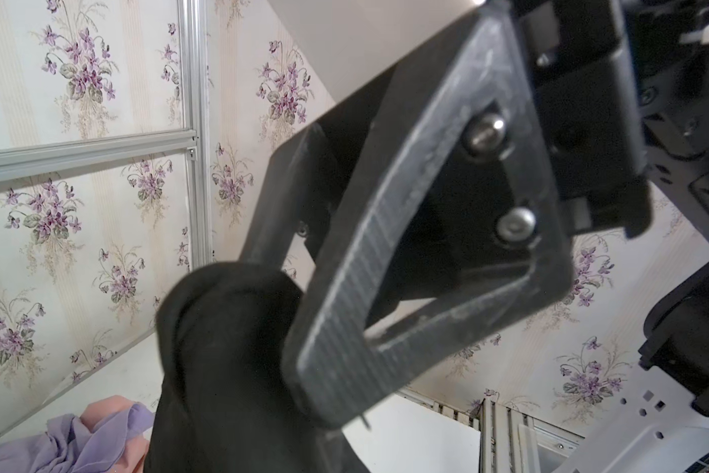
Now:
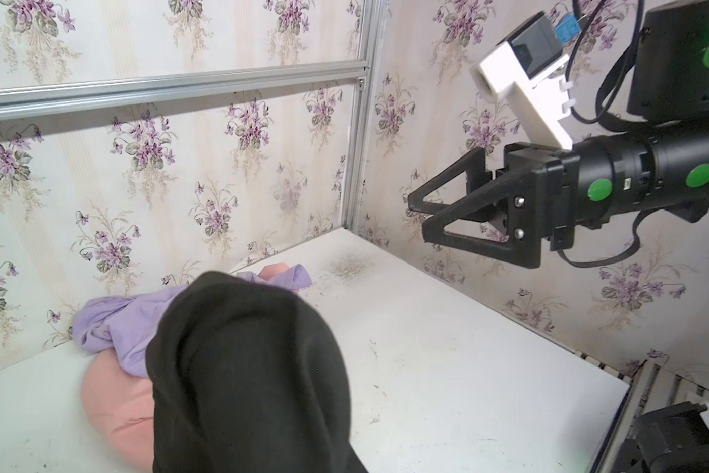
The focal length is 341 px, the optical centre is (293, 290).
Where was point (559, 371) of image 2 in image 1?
[427, 435]
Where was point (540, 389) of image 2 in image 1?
[417, 465]
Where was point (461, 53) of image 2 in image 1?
[289, 130]
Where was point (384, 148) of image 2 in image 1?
[229, 218]
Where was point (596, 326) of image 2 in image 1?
[444, 374]
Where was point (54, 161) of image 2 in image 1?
out of view
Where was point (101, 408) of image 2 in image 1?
out of view
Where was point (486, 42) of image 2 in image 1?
[311, 122]
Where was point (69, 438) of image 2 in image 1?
out of view
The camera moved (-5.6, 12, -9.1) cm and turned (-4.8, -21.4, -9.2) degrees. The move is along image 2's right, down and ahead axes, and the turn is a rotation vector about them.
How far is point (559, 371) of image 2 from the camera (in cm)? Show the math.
Same point in image 1: (427, 435)
Lens distortion: small, but non-square pixels can throw off triangulation
Depth by eye ≈ 61.5 cm
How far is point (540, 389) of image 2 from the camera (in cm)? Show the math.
Same point in image 1: (417, 465)
Lens distortion: small, but non-square pixels can throw off triangulation
Depth by eye ≈ 58.3 cm
